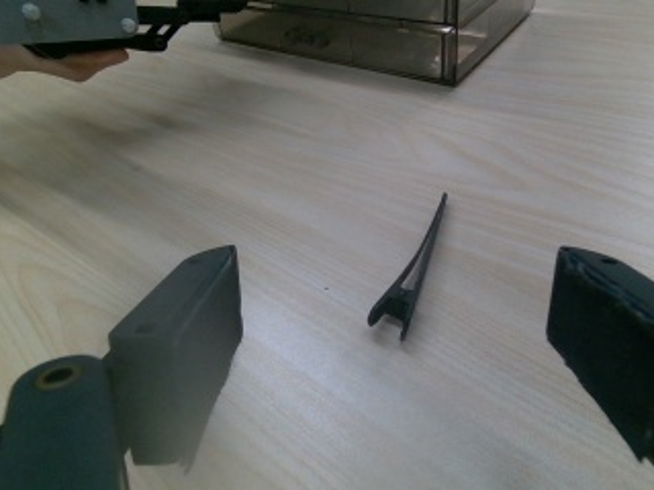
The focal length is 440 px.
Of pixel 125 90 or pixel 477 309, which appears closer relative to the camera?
pixel 477 309

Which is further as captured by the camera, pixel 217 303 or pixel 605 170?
pixel 605 170

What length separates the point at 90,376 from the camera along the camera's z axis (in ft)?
0.20

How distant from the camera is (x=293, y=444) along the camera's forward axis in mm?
146

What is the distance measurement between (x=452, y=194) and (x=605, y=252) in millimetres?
71

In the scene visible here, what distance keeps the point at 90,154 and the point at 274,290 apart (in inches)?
7.37

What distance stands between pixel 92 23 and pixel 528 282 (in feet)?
0.69

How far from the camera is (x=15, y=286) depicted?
0.728 ft

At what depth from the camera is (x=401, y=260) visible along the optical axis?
190mm

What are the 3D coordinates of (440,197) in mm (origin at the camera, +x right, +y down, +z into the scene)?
(56, -23, 213)

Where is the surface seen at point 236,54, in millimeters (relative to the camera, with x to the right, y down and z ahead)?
(-74, -158, 371)

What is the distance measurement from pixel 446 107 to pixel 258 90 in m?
0.14

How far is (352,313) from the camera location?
0.18 metres

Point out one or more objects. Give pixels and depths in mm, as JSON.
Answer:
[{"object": "wooden table", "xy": [638, 154], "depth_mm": 208}, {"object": "black hair clip", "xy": [411, 274], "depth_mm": 184}]

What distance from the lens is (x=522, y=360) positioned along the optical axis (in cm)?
15.0

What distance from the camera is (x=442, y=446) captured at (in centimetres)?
13.6

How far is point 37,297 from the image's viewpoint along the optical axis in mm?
215

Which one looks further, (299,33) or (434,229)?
(299,33)
